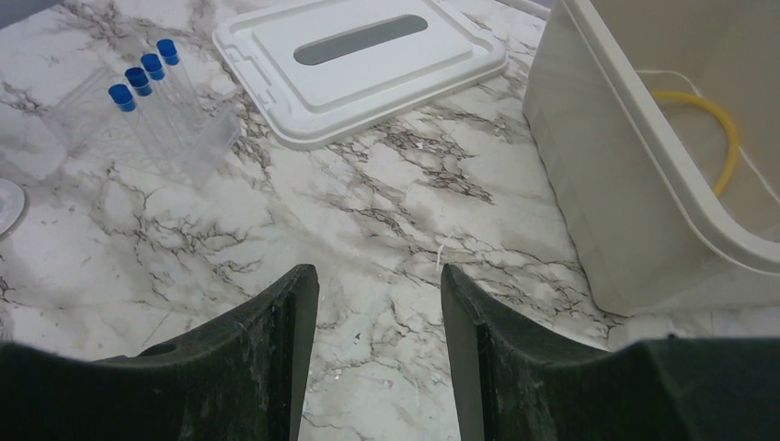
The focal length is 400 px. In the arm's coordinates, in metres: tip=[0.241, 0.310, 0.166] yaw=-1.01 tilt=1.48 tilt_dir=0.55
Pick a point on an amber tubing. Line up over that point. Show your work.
Amber tubing: at (733, 138)
Going straight down, the gripper lands at: (370, 376)
Gap right in the image: about 0.335 m
Gap up in the image: about 0.205 m
Image right, in the arm's axes = (cos(yaw), sin(yaw)) = (cos(-1.01), sin(-1.01)) = (0.532, -0.847)
Image up, in the arm's axes = (-sin(yaw), cos(yaw)) = (0.847, 0.532)
Move = gap right * image right + gap up * image up = 0.335 * (0.532, -0.847) + 0.205 * (0.847, 0.532) = (0.352, -0.175) m
Goal = tip + move = (0.241, 0.310) + (0.352, -0.175) = (0.593, 0.135) m
Distance to move = sqrt(0.352^2 + (-0.175)^2) = 0.393 m
Lined up to begin with (within 0.02 m)? 0.393 >= 0.02, so no
